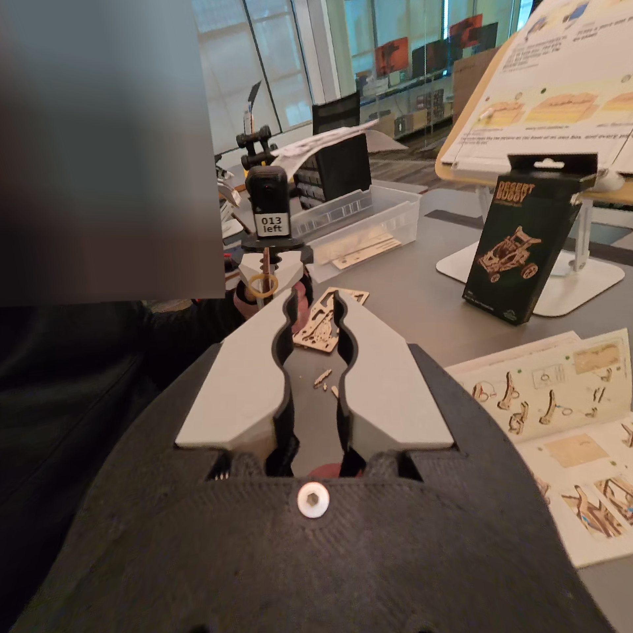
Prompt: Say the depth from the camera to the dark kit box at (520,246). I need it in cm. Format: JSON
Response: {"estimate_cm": 33.4}

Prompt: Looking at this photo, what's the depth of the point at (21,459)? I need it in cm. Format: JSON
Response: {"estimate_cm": 18.7}

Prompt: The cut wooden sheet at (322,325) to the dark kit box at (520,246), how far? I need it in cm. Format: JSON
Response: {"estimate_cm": 30.5}

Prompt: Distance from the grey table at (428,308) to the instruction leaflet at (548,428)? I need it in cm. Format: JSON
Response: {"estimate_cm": 22.8}

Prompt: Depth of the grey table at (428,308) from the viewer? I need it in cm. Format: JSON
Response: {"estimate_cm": 44.7}

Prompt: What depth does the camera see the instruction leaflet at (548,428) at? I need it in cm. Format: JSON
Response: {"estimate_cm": 25.8}

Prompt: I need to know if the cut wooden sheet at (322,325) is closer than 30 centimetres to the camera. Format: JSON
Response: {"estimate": false}

